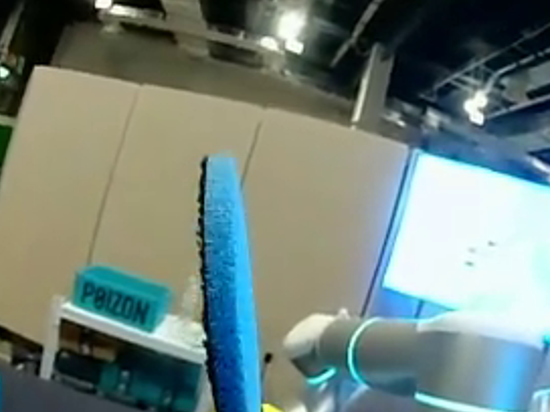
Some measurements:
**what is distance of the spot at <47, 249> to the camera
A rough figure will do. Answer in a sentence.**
The depth at the spot at <47, 249> is 2.3 meters.

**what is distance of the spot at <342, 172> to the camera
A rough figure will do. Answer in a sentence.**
The depth at the spot at <342, 172> is 2.2 meters.

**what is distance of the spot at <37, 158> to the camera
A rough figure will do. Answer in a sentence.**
The depth at the spot at <37, 158> is 2.4 meters.

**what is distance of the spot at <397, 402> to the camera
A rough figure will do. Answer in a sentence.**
The depth at the spot at <397, 402> is 2.2 meters.

